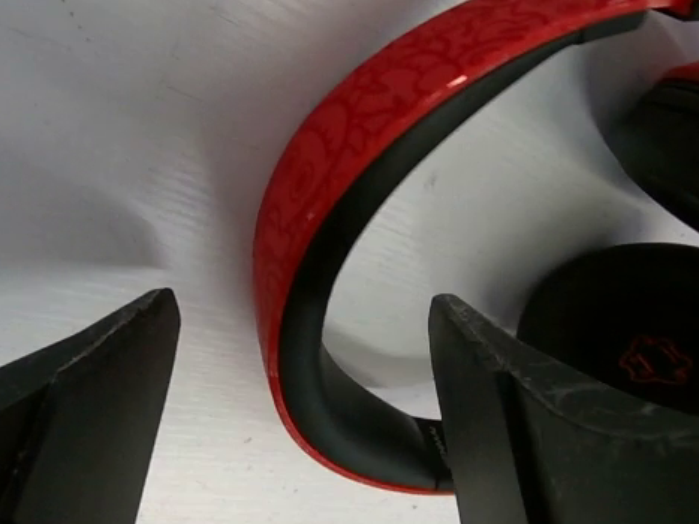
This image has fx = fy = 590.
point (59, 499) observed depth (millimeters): 84
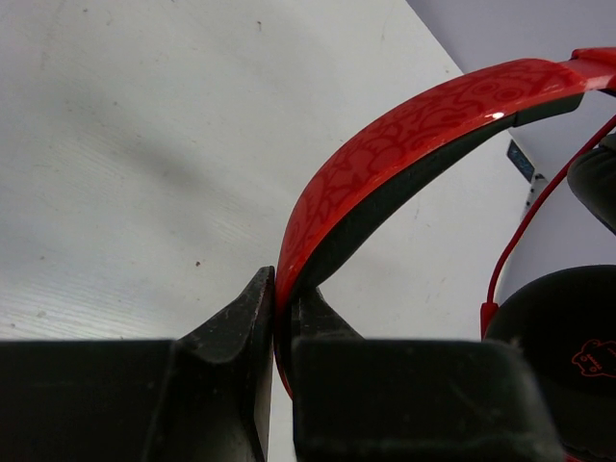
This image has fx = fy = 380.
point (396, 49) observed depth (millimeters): 483
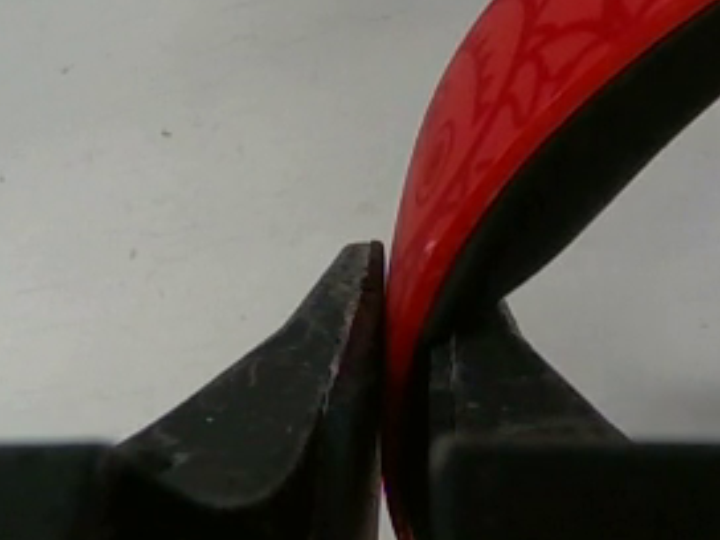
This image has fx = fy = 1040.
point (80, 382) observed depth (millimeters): 379
